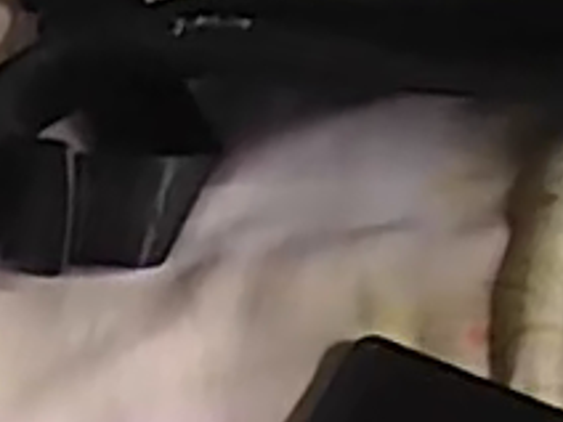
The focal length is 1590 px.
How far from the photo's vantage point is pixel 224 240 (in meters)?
0.550

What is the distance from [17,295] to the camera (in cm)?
54.2

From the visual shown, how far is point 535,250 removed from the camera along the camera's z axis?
0.541m

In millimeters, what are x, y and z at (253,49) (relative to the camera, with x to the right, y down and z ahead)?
(-9, -52, 519)

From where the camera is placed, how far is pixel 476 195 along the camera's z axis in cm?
56.5

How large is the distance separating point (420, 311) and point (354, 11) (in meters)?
0.100

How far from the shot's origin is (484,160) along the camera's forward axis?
0.579 meters

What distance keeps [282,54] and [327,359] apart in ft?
0.330

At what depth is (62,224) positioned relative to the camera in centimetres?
54.8

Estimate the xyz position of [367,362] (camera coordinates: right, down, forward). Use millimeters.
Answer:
(28, 49, 517)

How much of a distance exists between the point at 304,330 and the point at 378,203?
0.059m

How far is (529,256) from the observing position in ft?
1.773

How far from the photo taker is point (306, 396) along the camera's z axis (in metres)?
0.511

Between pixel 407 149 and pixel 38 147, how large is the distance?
13.7cm

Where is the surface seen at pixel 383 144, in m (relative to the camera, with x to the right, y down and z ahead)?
(0.037, -0.024, 0.583)

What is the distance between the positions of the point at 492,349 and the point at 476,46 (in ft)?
0.323

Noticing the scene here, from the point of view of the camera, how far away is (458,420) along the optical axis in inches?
19.73
